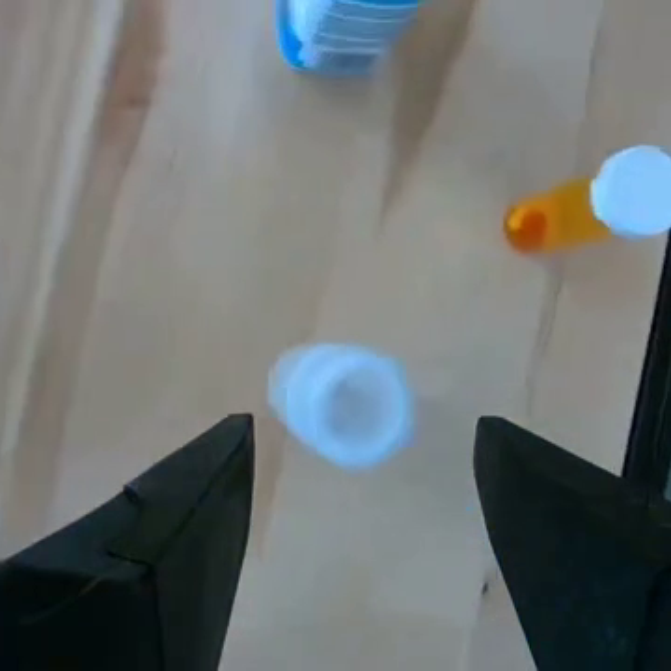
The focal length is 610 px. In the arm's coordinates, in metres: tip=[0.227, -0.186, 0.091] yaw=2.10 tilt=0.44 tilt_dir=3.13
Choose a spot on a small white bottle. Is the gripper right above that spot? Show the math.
Small white bottle: pixel (340, 397)
Going straight down, the gripper lands at: (276, 400)
Gap right in the image ≈ 0.024 m
Gap up in the image ≈ 0.001 m
Image right, in the arm's axes = (cos(yaw), sin(yaw)) = (cos(2.10), sin(2.10)) = (-0.505, 0.863)
Image up, in the arm's axes = (-sin(yaw), cos(yaw)) = (-0.863, -0.505)
Move = gap right · image right + gap up · image up = 0.024 · (-0.505, 0.863) + 0.001 · (-0.863, -0.505) = (-0.013, 0.020) m
Target = tip + move = (0.227, -0.186) + (-0.013, 0.020) = (0.214, -0.166) m
Length of the move = √((-0.013)² + 0.020²) = 0.024 m
Lined up (within 0.02 m)? 0.024 ≥ 0.02, so no
